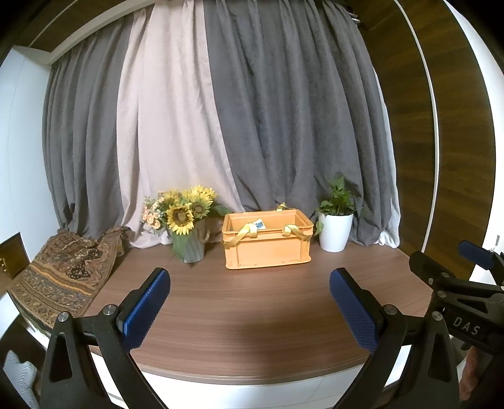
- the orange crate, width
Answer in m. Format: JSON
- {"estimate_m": 0.274}
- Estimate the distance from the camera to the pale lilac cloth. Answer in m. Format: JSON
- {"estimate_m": 0.665}
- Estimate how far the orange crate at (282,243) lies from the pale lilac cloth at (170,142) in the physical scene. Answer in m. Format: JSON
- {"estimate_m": 0.552}
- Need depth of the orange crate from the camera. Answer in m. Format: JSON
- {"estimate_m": 0.604}
